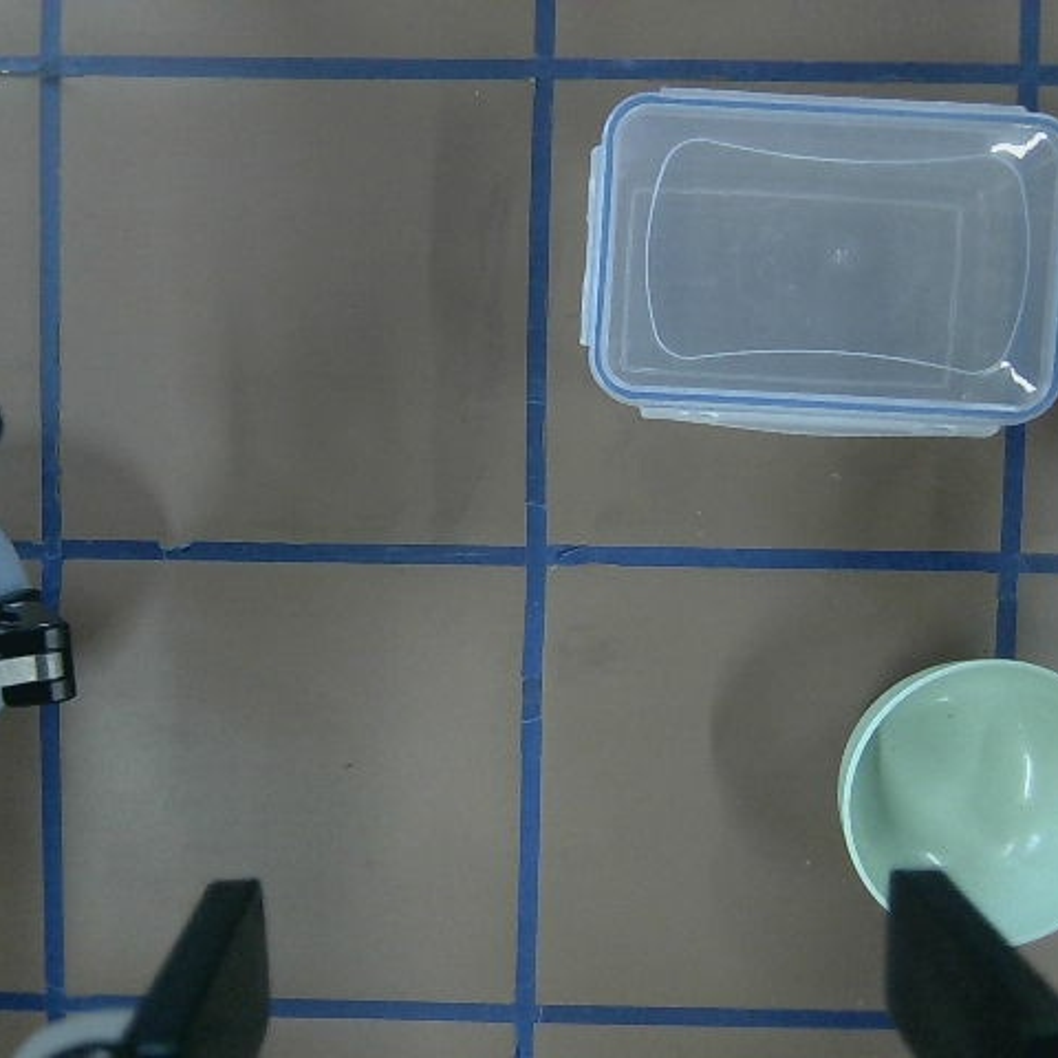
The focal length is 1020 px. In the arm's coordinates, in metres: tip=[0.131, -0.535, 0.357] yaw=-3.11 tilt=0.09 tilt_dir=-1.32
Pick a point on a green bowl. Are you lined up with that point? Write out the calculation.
Green bowl: pixel (986, 770)
Spot straight below the gripper: (535, 639)
Gap right in the image ≈ 0.227 m
Gap up in the image ≈ -0.069 m
Image right, in the arm's axes = (cos(yaw), sin(yaw)) = (cos(-3.11), sin(-3.11)) = (-1.000, -0.032)
Image up, in the arm's axes = (-sin(yaw), cos(yaw)) = (0.032, -1.000)
Move = gap right · image right + gap up · image up = 0.227 · (-1.000, -0.032) + (-0.069) · (0.032, -1.000) = (-0.229, 0.062) m
Target = tip + move = (0.131, -0.535) + (-0.229, 0.062) = (-0.098, -0.473) m
Length of the move = √((-0.229)² + 0.062²) = 0.237 m
Lined up (within 0.02 m)? 0.237 ≥ 0.02, so no
